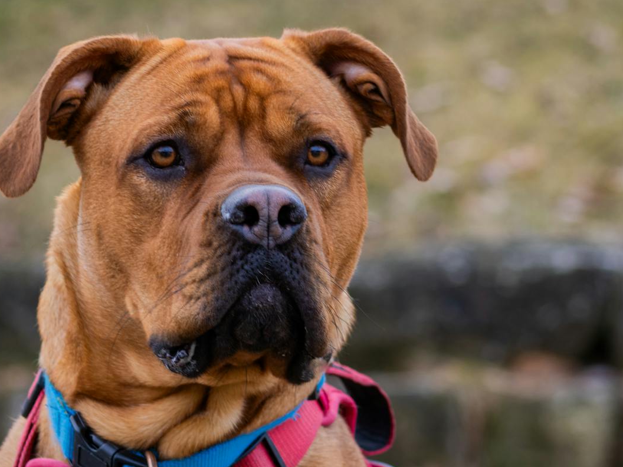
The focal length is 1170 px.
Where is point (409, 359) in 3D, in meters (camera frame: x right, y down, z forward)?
(0.64, 0.82, 7.66)

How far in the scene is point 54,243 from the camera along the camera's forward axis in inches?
116

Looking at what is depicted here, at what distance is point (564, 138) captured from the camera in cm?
913

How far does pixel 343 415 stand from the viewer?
3.13 meters

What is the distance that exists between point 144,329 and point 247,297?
0.89 ft

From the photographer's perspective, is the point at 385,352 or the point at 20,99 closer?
the point at 385,352

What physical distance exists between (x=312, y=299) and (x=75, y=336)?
0.59m

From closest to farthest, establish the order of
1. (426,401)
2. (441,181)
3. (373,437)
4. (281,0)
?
(373,437) → (426,401) → (441,181) → (281,0)

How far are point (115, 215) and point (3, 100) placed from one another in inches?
280

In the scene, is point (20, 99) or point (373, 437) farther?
point (20, 99)

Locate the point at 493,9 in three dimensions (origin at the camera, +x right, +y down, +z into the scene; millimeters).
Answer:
(1609, -1981, 10575)

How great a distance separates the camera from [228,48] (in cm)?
302

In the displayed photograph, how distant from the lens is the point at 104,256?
2802 mm

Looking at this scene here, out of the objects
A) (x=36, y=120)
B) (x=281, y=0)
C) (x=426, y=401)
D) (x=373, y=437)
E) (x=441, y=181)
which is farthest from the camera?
(x=281, y=0)

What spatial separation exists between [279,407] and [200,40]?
39.4 inches

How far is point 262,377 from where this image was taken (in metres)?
2.82

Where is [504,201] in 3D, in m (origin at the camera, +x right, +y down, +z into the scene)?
(1.39, -0.23, 8.60)

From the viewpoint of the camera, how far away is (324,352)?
277 centimetres

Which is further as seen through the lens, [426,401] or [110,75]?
[426,401]

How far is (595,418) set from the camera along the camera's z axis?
7.30 meters

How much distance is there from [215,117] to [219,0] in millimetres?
7967

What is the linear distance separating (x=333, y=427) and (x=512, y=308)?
4.82 meters

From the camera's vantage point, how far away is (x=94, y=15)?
10368 mm
